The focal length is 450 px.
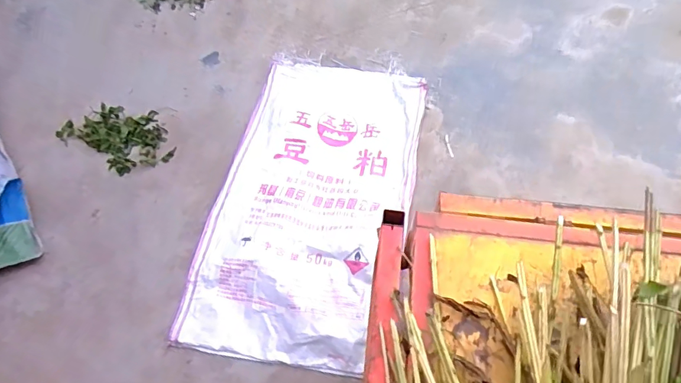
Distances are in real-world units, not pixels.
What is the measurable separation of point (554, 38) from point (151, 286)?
66.11 inches

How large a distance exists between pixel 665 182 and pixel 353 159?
101.8 cm

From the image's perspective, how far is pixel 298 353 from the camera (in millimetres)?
1233

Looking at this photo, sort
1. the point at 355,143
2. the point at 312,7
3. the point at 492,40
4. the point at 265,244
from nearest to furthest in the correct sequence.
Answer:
the point at 265,244 < the point at 355,143 < the point at 492,40 < the point at 312,7

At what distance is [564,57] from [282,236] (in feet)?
4.105

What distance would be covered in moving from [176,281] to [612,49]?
5.796 ft

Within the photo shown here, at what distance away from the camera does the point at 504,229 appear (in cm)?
78.1

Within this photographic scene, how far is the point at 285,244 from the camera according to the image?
1.385 metres

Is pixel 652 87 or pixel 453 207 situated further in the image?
pixel 652 87

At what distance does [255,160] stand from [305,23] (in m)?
0.688

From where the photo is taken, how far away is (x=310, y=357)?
122.6 cm

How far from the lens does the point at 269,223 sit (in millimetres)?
1422

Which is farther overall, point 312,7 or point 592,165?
point 312,7

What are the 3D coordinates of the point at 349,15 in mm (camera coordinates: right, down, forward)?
(39, -734, 1859)

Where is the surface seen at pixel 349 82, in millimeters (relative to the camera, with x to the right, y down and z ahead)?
(33, -405, 1662)

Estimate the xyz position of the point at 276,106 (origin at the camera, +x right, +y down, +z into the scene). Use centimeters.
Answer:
(-23.2, -30.8, 163.8)

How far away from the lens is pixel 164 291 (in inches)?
53.27

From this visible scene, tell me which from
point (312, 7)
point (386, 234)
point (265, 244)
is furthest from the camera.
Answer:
point (312, 7)

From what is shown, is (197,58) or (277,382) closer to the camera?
(277,382)

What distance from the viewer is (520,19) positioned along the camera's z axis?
5.718ft

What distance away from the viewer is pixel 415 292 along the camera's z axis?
0.740m

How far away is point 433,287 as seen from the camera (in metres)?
0.723

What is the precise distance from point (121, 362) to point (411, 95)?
1.221 meters
